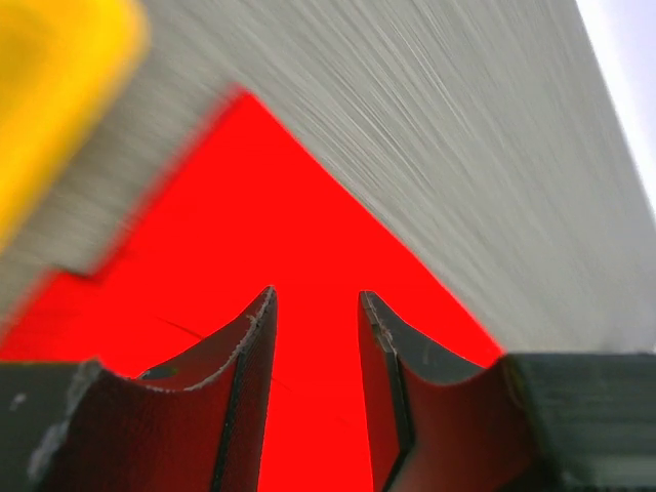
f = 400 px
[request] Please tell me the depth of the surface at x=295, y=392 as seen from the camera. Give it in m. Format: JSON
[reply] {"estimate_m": 0.288}
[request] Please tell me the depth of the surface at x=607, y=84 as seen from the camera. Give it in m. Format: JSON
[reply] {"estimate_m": 0.487}
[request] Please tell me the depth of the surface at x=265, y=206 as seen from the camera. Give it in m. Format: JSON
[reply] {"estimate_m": 0.255}
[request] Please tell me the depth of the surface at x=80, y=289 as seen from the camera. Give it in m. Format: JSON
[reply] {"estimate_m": 0.204}
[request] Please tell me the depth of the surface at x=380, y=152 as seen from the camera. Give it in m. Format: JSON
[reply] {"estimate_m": 0.301}
